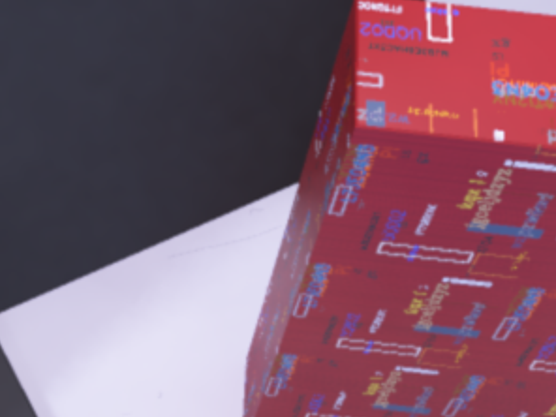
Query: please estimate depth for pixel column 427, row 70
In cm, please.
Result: about 44.7 centimeters
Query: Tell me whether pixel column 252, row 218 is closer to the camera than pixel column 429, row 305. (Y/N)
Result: N
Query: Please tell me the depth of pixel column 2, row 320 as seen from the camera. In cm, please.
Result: about 70.6 centimeters
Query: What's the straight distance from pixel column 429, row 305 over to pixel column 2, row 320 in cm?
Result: about 27.1 centimeters
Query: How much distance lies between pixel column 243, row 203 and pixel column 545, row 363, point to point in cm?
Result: about 15.1 centimeters
